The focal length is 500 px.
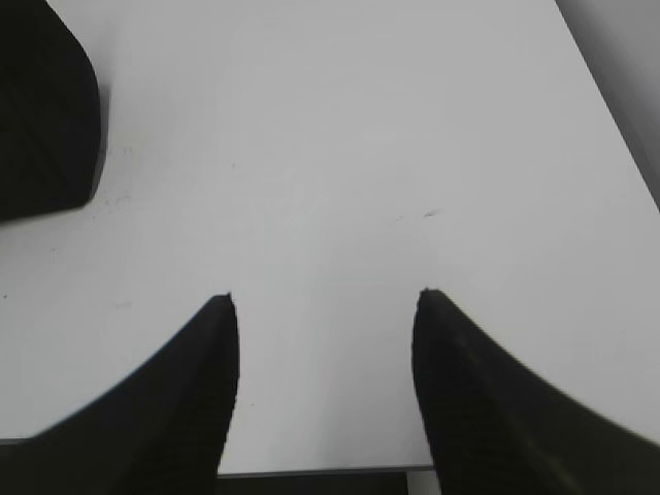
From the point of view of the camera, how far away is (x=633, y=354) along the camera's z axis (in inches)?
12.90

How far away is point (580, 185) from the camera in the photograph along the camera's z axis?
39.9cm

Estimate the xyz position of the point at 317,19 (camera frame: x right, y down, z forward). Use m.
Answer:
(-0.016, -0.216, 0.523)

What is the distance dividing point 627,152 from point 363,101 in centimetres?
22.3

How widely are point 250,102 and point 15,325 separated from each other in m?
0.26

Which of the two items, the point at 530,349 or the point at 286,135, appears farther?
the point at 286,135

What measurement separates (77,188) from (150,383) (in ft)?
1.19

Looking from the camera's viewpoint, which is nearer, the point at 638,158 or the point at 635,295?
the point at 635,295

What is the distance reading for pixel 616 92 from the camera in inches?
19.18

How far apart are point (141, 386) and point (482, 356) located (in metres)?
0.06

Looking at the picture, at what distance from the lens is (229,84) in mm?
477

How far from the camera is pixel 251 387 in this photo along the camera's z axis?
0.33m

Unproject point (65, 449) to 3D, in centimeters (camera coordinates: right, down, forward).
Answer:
(-3.3, 2.7, 6.4)

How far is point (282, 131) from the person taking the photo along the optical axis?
44.2 cm

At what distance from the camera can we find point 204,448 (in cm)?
9.2

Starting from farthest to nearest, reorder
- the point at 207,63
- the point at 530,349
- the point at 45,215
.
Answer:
the point at 207,63 → the point at 45,215 → the point at 530,349

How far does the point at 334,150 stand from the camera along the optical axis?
0.43 metres

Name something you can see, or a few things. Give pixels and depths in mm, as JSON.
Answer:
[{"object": "bag", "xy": [40, 104], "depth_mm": 357}]
